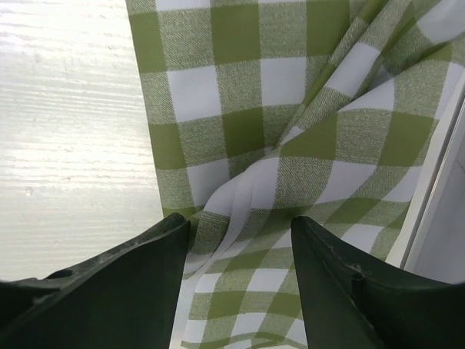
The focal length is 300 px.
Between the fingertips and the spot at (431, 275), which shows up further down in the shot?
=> the spot at (431, 275)
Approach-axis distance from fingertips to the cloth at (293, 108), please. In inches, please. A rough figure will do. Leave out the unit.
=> 2
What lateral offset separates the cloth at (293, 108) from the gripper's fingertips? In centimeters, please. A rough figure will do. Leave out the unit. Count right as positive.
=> 3
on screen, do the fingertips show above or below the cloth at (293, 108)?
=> below
